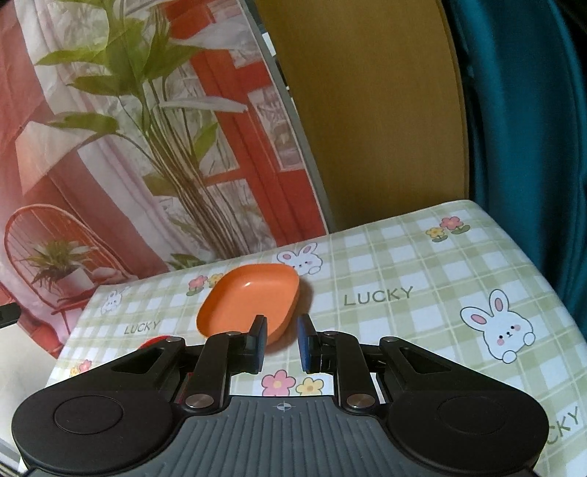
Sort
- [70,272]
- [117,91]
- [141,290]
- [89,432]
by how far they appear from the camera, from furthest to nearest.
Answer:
[70,272] > [141,290] > [117,91] > [89,432]

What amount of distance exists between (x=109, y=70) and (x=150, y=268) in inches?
18.57

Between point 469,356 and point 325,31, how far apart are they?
483 millimetres

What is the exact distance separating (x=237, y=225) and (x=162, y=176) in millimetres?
176

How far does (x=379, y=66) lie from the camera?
0.34 metres

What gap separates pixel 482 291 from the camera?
0.924 feet

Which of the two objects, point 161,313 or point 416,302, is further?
point 161,313

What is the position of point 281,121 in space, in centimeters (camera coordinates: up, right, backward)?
(21.5, -0.1, -39.9)

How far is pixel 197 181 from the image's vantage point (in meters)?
0.47

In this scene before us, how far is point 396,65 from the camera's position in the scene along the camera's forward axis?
1.092 feet

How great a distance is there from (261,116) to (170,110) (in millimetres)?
152

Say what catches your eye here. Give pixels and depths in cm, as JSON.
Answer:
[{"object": "checked tablecloth", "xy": [421, 264], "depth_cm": 35.9}, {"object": "orange squarish dish", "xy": [249, 297], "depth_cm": 42.1}]

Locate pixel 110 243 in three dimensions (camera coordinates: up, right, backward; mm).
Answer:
(36, -412, -574)

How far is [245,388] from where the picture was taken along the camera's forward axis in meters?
0.31

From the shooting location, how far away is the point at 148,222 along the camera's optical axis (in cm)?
53.8

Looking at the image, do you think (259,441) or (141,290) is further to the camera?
(141,290)

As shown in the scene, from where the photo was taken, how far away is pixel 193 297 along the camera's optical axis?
0.48m

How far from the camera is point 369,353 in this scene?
0.277 ft
